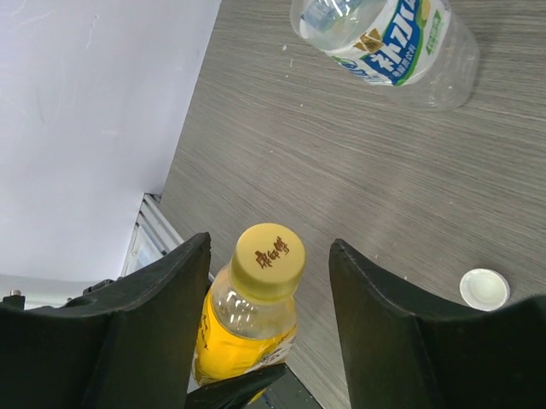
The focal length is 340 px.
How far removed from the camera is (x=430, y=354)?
5.3 cm

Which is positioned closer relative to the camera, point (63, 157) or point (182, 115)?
point (63, 157)

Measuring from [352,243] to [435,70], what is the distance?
180mm

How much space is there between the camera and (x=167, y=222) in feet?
2.125

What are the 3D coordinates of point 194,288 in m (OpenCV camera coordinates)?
(-0.029, 0.030, 0.120)

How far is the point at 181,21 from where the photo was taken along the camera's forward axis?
2.030 ft

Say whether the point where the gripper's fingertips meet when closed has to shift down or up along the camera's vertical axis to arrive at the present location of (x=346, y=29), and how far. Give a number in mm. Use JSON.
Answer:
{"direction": "up", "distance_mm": 116}

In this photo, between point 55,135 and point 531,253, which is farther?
point 55,135

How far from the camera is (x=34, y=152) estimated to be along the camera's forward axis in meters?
0.582

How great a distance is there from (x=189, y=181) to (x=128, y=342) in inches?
21.83

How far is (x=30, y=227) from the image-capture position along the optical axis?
63.3 cm

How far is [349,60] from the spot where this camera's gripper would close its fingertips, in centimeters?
13.8

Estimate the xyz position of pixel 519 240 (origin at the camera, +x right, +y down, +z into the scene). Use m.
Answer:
(0.181, 0.027, 0.243)

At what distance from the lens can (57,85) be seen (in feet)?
1.827

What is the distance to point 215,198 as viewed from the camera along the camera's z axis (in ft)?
1.767

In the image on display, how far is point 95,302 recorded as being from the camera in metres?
0.075

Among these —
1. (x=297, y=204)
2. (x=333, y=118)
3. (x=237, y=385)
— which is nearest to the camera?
(x=237, y=385)

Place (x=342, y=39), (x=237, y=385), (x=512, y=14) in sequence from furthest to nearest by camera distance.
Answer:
(x=512, y=14)
(x=237, y=385)
(x=342, y=39)

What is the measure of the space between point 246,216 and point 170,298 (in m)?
0.384

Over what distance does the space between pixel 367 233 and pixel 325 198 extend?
6.6 cm

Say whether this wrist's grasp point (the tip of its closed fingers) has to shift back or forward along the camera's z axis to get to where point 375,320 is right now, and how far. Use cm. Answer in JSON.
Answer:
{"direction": "back", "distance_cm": 7.0}

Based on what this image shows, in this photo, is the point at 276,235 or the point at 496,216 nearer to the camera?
the point at 276,235

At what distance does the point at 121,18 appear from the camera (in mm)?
564

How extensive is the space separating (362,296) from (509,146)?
236 mm

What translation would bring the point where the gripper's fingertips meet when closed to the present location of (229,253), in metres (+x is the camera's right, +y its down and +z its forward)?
(-0.064, 0.055, 0.347)

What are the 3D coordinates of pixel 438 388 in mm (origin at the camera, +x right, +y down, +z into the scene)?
(28, 31, 56)

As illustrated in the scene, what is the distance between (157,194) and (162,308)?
71.0 centimetres
